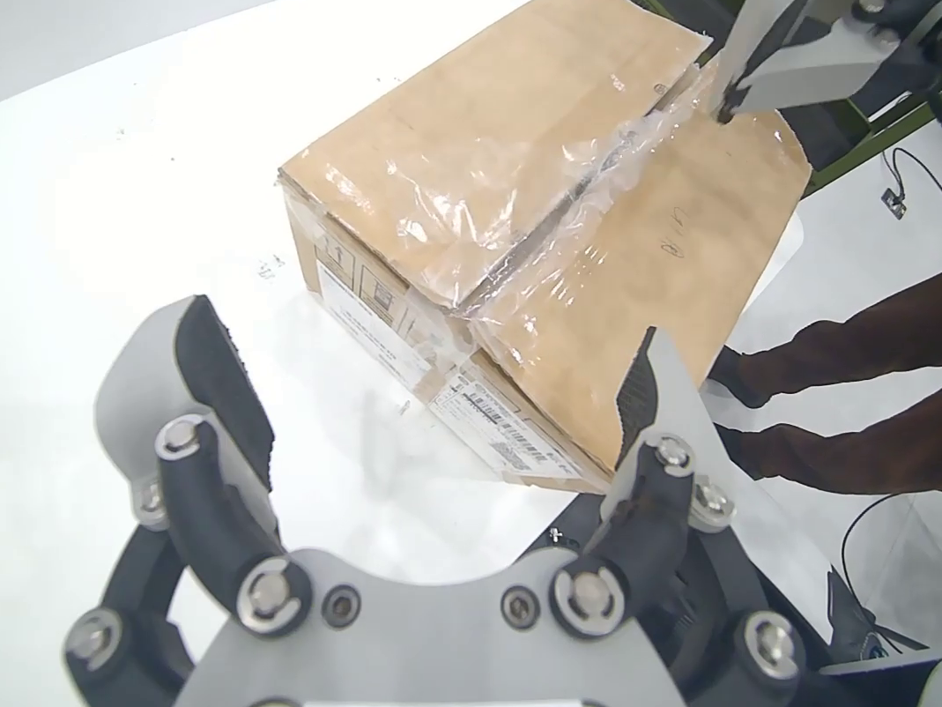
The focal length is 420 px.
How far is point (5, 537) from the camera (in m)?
0.266
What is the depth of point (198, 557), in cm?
6.3
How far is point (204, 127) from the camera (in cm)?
40.1
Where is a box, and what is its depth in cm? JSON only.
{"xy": [542, 197], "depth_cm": 23.6}
